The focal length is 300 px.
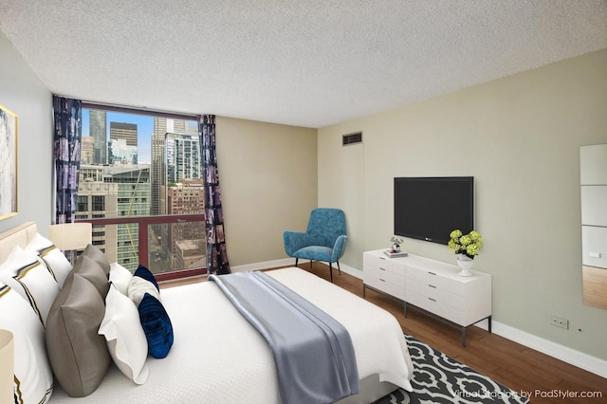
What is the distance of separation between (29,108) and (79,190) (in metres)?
1.53

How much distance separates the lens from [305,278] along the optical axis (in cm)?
293

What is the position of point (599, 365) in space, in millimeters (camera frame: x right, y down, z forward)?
(2337, 1290, 2367)

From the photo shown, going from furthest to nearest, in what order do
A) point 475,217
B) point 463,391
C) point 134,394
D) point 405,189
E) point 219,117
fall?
point 219,117 > point 405,189 > point 475,217 > point 463,391 > point 134,394

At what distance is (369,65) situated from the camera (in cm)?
272

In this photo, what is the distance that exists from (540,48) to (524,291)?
2.12 m

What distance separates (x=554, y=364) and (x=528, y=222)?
1.20 meters

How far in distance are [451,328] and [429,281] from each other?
54 cm

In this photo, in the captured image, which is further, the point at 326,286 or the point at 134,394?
the point at 326,286

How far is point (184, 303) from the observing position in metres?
2.29

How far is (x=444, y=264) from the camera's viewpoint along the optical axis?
345cm

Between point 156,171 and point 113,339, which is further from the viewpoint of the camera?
point 156,171

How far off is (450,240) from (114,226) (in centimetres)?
437

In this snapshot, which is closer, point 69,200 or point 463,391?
point 463,391

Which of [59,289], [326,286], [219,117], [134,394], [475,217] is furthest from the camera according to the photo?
[219,117]

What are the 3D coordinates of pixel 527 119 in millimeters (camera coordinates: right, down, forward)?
(2081, -761, 2785)

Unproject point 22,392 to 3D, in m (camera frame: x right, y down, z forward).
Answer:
(-0.98, 0.66, 1.04)

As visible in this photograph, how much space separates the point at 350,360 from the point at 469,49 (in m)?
2.46

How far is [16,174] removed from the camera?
2.30m

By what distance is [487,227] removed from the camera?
3125 mm

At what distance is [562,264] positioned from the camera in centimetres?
258

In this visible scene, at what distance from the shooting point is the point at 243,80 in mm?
3064

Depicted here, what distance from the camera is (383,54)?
2.50 m
